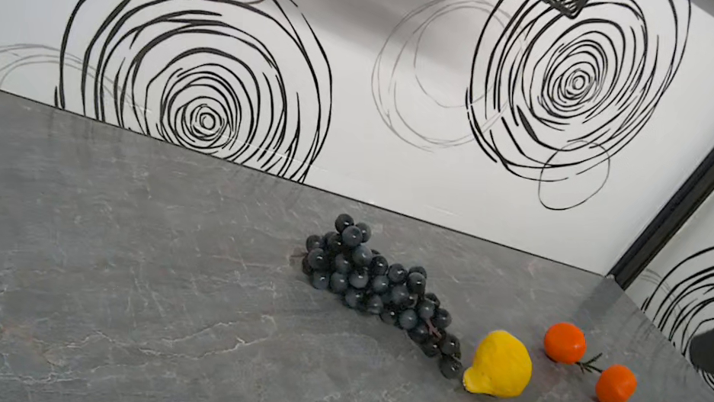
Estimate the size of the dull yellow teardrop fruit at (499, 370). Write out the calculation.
Physical size ≈ 5.3 cm
Edge pixels: (489, 393), (515, 338)
Size in the image = sqrt((515 - 489)^2 + (393 - 338)^2) = 61 px
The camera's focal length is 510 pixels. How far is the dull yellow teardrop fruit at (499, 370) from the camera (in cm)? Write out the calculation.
Distance = focal length * physical size / size in the image = 510 * 5.3 / 61 = 44.3 cm
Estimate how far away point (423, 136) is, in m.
0.71
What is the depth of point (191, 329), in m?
0.38
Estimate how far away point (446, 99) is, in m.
0.69
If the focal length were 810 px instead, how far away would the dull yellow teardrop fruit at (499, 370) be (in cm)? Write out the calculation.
Distance = focal length * physical size / size in the image = 810 * 5.3 / 61 = 70.4 cm
